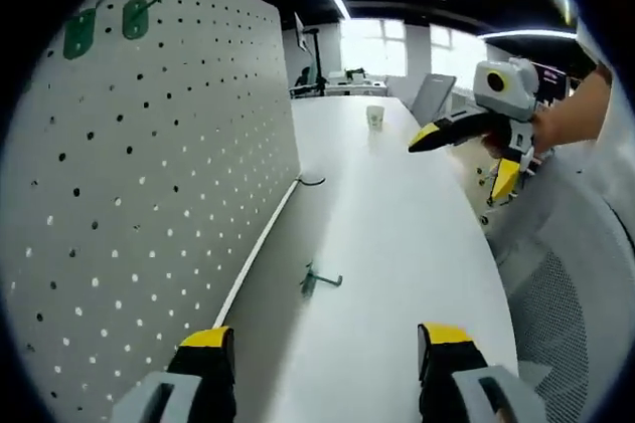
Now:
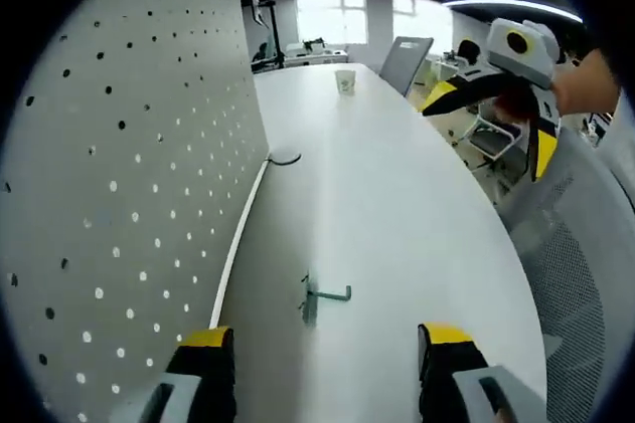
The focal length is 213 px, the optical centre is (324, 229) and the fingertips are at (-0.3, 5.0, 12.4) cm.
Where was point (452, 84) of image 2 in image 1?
[436, 126]
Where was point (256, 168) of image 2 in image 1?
[285, 186]
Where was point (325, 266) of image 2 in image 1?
[328, 256]
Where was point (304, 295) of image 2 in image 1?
[305, 276]
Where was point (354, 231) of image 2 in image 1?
[355, 237]
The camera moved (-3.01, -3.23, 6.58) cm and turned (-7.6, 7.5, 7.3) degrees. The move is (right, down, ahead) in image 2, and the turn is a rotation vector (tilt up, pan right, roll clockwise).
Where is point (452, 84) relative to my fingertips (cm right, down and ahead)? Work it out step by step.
In image 1: (436, 126)
Lens distortion: too large to triangulate
Depth by eye: about 14.3 cm
Right of the camera: about 12.5 cm
Down from the camera: about -14.1 cm
Offset = (right, down, depth) - fingertips = (12.5, -14.1, 14.3) - (-0.3, 5.0, 12.4) = (12.8, -19.1, 1.9) cm
Between the fingers? no
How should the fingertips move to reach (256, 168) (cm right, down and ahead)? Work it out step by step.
In image 1: (285, 186)
Lens distortion: too large to triangulate
Depth by eye: about 29.5 cm
Right of the camera: about -10.1 cm
Down from the camera: about -9.1 cm
Offset = (right, down, depth) - fingertips = (-10.1, -9.1, 29.5) - (-0.3, 5.0, 12.4) = (-9.8, -14.1, 17.1) cm
Between the fingers? no
